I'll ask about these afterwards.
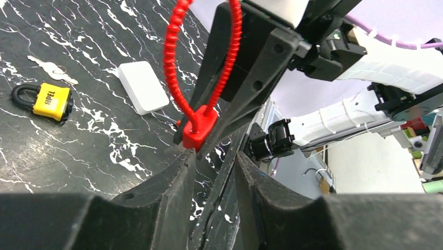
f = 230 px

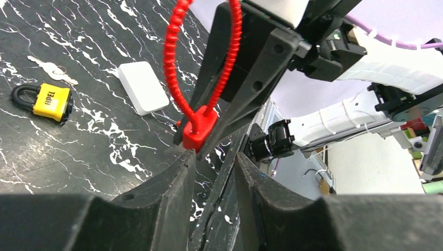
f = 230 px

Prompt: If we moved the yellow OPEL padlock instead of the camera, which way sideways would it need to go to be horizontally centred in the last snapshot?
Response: right

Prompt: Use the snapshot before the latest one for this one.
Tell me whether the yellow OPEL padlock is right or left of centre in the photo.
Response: left

